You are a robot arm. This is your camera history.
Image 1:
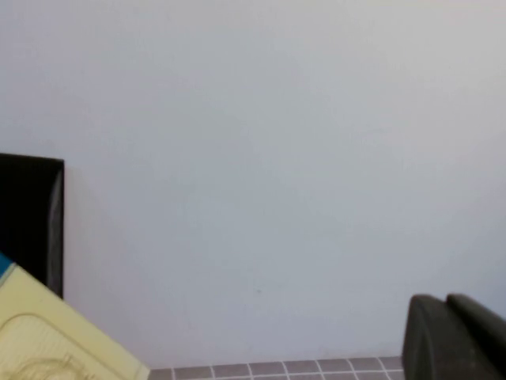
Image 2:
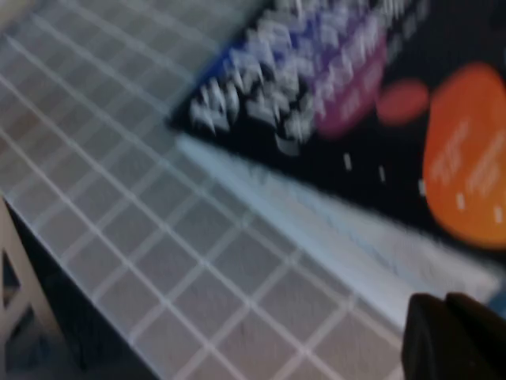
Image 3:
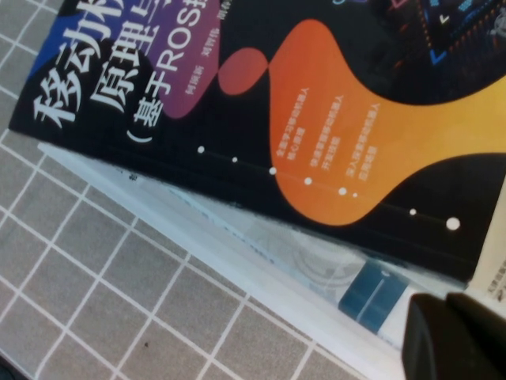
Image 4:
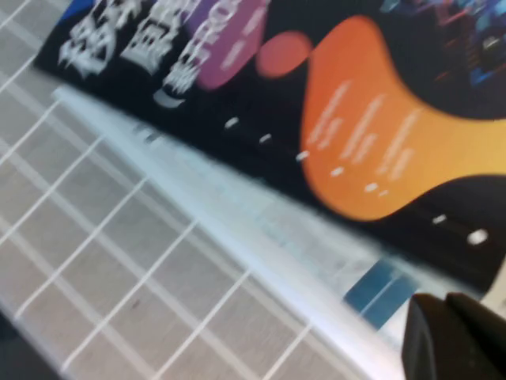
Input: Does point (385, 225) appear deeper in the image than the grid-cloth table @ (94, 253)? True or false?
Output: False.
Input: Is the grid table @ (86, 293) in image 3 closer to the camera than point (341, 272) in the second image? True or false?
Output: False.
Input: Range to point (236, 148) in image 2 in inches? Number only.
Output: 10.4
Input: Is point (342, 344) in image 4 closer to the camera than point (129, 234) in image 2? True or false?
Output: True.
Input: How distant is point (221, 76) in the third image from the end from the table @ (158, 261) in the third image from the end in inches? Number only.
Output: 5.4
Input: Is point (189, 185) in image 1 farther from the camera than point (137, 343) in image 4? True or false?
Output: True.
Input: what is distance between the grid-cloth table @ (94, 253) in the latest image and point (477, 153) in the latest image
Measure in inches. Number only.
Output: 8.9
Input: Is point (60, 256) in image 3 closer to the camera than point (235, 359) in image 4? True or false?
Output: False.
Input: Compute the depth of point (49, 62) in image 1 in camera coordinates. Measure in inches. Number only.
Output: 15.2
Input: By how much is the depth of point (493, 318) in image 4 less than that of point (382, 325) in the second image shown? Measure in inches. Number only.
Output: 6.9
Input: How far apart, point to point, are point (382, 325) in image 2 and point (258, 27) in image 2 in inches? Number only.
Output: 7.6
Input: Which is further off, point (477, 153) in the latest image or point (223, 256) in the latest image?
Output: point (223, 256) in the latest image
